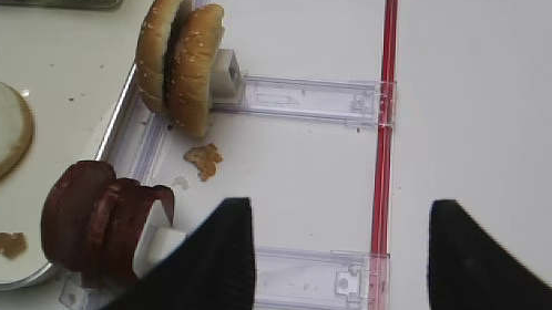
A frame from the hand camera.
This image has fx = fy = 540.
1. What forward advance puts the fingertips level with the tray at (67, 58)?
30.0 centimetres
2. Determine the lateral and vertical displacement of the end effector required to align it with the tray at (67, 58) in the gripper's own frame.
21.2 centimetres to the left and 6.4 centimetres down
